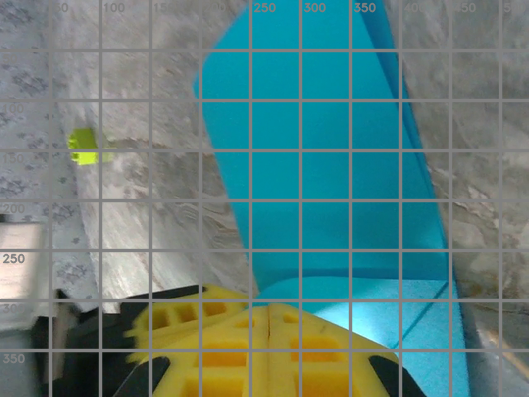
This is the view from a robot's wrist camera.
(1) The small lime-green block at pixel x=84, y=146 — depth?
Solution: Approximately 375 millimetres.
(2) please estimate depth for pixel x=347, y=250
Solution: Approximately 112 millimetres.
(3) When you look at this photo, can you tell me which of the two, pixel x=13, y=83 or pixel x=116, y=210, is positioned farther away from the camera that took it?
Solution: Pixel x=13, y=83.
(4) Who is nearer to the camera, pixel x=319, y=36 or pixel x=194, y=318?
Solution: Pixel x=319, y=36.
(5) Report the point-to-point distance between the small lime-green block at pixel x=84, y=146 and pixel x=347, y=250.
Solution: Approximately 365 millimetres.
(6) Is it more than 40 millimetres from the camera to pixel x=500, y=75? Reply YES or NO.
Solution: YES.
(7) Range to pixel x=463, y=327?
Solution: Approximately 89 millimetres.
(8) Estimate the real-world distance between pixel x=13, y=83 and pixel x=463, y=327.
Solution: Approximately 707 millimetres.
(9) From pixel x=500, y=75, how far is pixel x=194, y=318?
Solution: Approximately 139 millimetres.
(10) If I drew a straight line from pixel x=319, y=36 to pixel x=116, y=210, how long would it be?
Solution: Approximately 332 millimetres.
